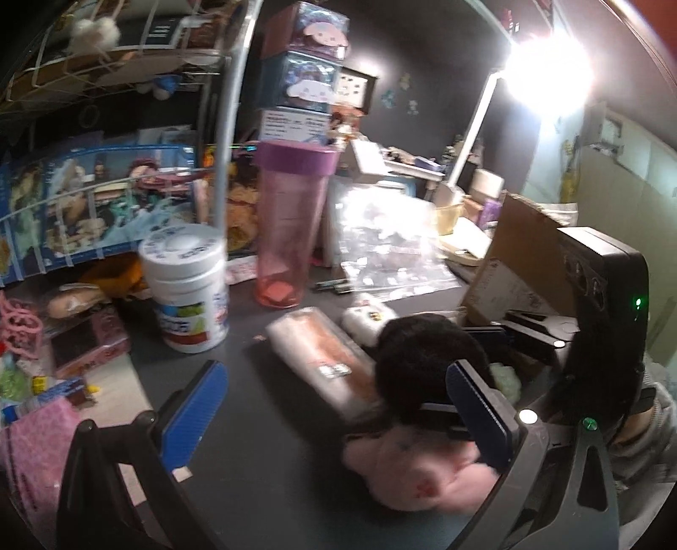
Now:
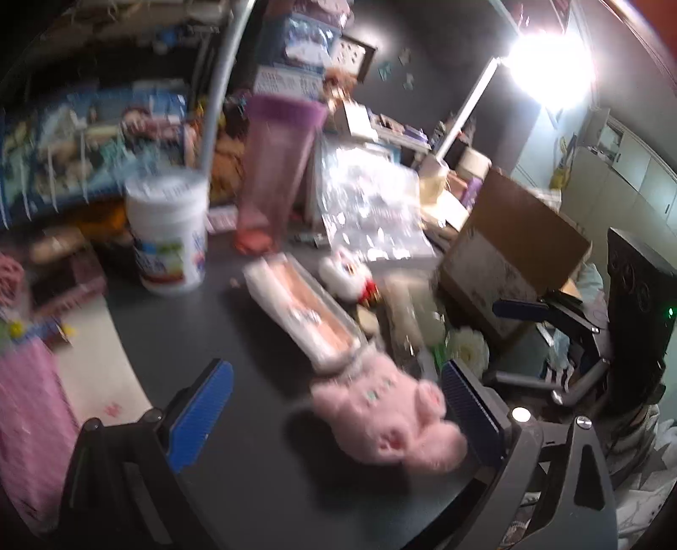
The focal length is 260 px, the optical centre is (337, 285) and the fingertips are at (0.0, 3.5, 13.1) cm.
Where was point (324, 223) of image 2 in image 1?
[344, 268]
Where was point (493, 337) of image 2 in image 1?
[524, 366]
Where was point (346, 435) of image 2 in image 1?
[380, 486]
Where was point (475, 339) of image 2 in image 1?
[506, 373]
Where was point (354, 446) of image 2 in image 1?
[389, 496]
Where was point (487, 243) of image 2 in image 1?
[509, 272]
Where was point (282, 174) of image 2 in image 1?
[298, 222]
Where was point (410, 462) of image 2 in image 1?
[444, 507]
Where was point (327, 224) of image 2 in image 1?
[347, 269]
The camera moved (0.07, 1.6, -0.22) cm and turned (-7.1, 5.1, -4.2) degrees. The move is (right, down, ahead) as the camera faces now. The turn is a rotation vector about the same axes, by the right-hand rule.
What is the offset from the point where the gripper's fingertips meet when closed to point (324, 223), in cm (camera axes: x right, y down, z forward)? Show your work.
Same point in image 1: (344, 268)
Lens distortion: too large to triangulate
Estimated depth ≈ 30.7 cm
Right of the camera ≈ -1.6 cm
Down from the camera ≈ -7.6 cm
From the fingertips = (right, down, depth) - fingertips = (-1.6, -7.6, 30.7) - (0.0, 3.5, 13.1) = (-1.6, -11.1, 17.6) cm
Between the fingers? no
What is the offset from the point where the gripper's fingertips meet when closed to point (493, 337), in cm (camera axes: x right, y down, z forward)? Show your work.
Same point in image 1: (524, 366)
Lens distortion: too large to triangulate
Estimated depth ≈ 28.2 cm
Right of the camera ≈ 19.8 cm
Down from the camera ≈ 6.5 cm
From the fingertips = (right, down, depth) - fingertips = (19.8, 6.5, 28.2) - (0.0, 3.5, 13.1) = (19.8, 3.0, 15.1) cm
Between the fingers? no
